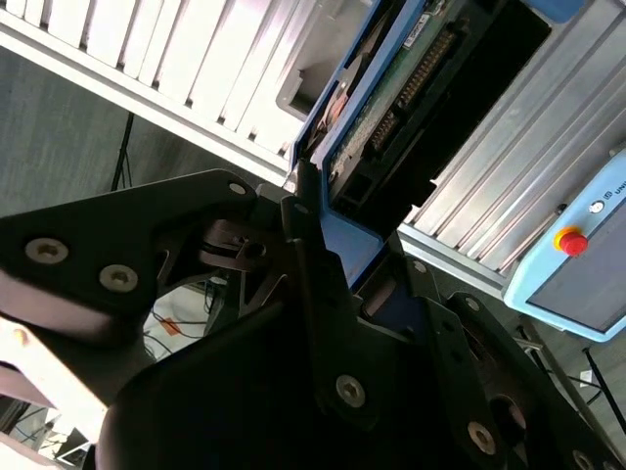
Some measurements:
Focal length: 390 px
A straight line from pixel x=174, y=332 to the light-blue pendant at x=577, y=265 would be 1.40 metres long.
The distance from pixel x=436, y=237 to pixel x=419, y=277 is 0.43 metres.
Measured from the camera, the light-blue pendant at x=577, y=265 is 0.52 metres away.
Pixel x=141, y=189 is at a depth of 0.09 metres.
